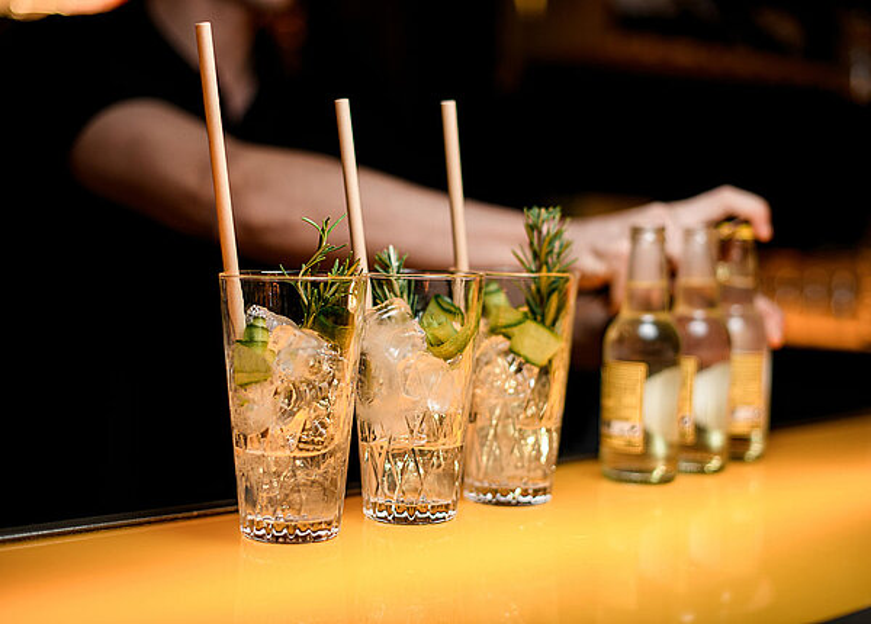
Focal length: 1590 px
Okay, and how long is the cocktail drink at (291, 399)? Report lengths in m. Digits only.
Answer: 0.149
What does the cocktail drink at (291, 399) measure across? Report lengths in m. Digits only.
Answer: 0.068
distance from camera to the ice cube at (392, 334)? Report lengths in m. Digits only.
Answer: 0.922
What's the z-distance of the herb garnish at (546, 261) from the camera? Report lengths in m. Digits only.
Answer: 1.049
